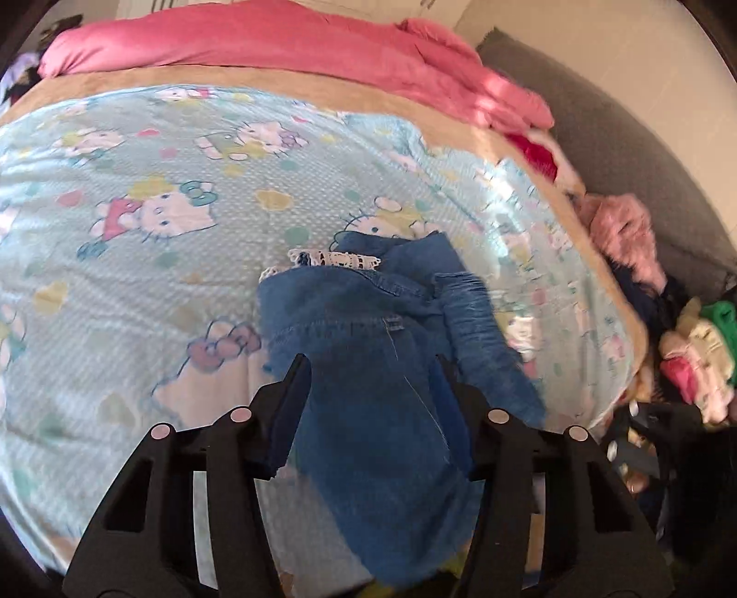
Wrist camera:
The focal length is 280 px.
3D dist the spot at (416, 382) to the spot at (252, 184)	22.2 cm
depth to the spot at (597, 359)	31.1 cm
camera depth of the spot at (252, 184)	23.8 cm
depth at the spot at (398, 474)	11.5 cm
depth order the spot at (416, 382) vs the spot at (480, 473) - farther	the spot at (416, 382)
